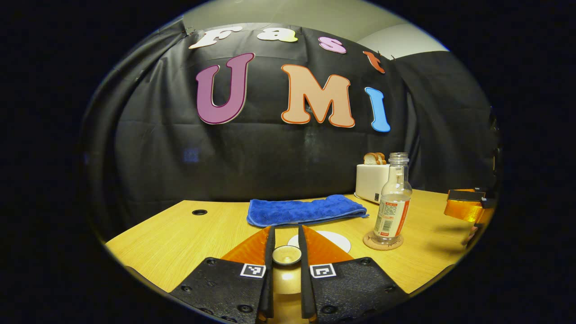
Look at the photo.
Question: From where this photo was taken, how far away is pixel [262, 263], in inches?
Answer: Around 3.0 in.

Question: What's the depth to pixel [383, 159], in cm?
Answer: Somewhere near 46.8 cm.

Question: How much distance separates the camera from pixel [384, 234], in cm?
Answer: Maybe 18.8 cm.

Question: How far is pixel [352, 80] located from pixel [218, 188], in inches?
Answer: roughly 33.3 in

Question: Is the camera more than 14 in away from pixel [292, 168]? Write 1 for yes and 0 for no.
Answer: 1

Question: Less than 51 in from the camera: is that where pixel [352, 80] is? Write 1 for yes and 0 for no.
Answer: 1

